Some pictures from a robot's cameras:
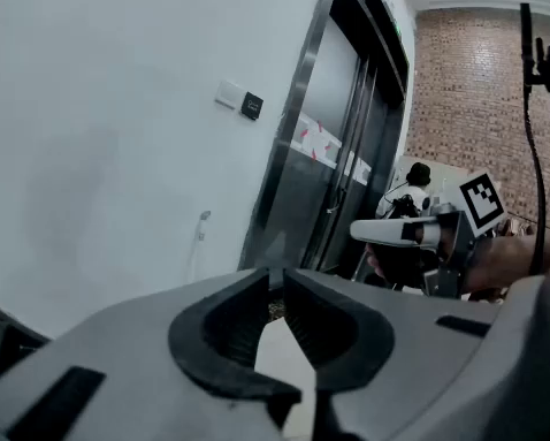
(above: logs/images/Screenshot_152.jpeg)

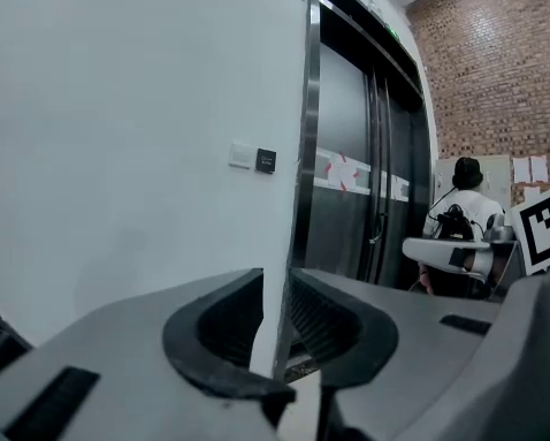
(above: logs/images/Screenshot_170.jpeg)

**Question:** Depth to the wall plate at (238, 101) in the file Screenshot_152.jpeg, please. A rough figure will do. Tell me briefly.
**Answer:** Maybe 0.55 meters.

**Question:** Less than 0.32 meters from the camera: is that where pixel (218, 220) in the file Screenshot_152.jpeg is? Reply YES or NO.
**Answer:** NO

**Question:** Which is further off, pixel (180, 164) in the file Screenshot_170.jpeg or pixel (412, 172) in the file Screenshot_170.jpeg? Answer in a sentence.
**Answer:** That's pixel (412, 172) in the file Screenshot_170.jpeg.

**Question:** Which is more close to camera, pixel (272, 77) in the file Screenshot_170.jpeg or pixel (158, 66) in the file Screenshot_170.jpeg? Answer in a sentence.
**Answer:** It's pixel (158, 66) in the file Screenshot_170.jpeg.

